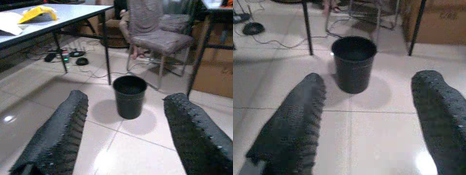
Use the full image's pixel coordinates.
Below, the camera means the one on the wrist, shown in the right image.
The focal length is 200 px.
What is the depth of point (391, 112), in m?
1.045
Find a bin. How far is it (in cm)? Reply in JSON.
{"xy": [353, 64], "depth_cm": 96.8}
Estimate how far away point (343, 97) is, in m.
1.120
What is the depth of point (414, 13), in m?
1.406
